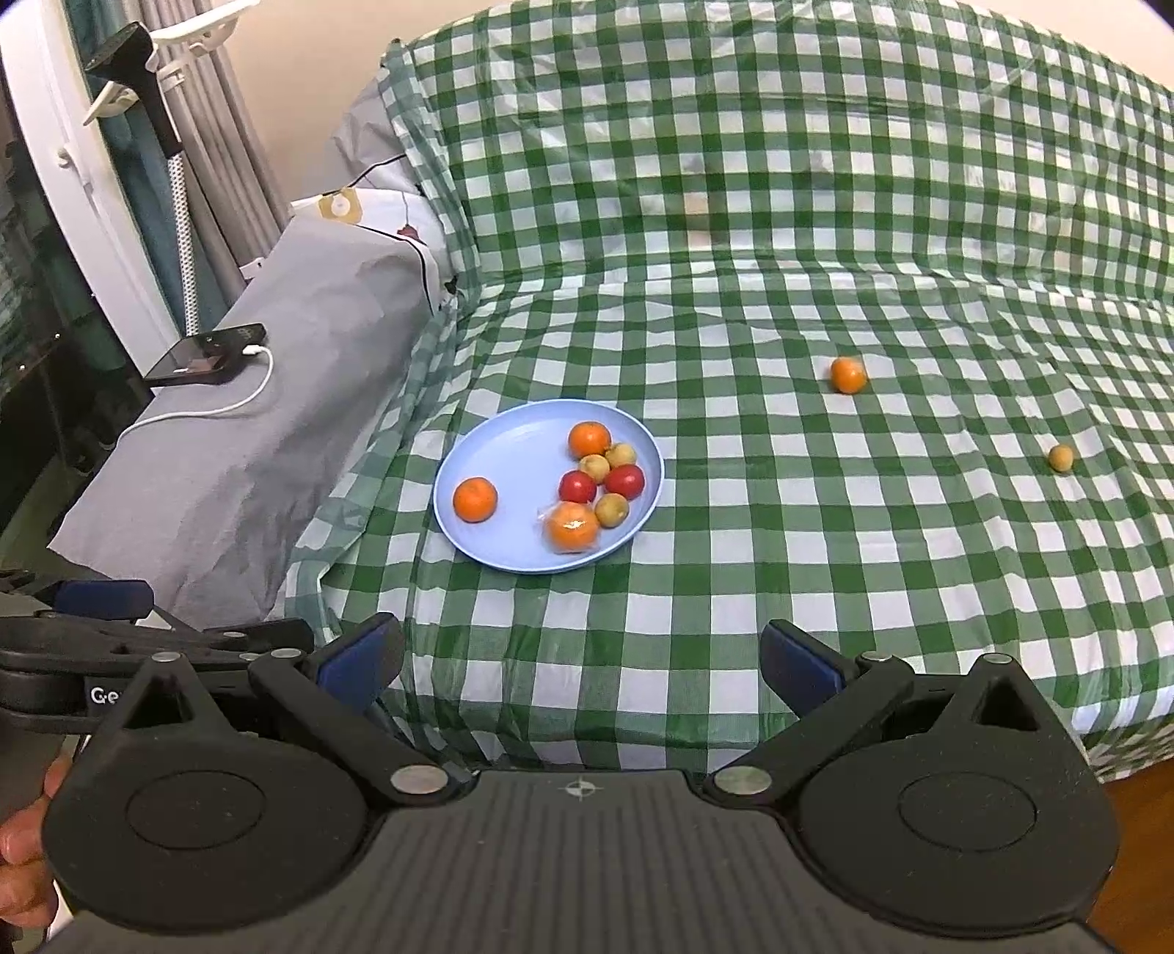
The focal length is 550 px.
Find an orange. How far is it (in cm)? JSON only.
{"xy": [475, 498], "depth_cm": 44.9}
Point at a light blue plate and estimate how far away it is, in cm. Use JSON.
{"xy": [519, 452], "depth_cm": 50.7}
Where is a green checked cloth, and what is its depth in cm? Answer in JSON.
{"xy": [687, 207], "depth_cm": 67.1}
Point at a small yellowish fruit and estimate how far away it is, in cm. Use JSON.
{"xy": [593, 465], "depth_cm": 46.0}
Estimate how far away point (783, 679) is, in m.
0.11
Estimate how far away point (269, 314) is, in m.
0.48
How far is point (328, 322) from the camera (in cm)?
51.0
